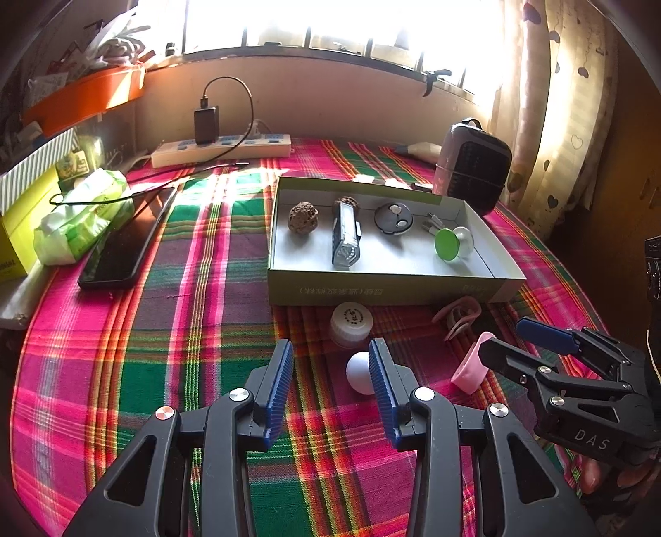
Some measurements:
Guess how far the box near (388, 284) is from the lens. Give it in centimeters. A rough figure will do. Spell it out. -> Seventeen centimetres.
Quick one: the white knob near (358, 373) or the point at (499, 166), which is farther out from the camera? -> The point at (499, 166).
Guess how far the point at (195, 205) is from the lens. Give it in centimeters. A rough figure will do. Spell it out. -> Twenty-six centimetres.
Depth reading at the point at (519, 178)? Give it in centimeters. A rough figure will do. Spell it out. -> Forty-two centimetres.
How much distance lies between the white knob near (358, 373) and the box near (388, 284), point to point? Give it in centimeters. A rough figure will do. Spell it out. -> Seven centimetres.
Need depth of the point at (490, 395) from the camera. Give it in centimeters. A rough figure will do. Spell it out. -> Fifteen centimetres.
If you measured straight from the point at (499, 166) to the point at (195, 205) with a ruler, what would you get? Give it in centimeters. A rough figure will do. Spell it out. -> Forty-one centimetres.
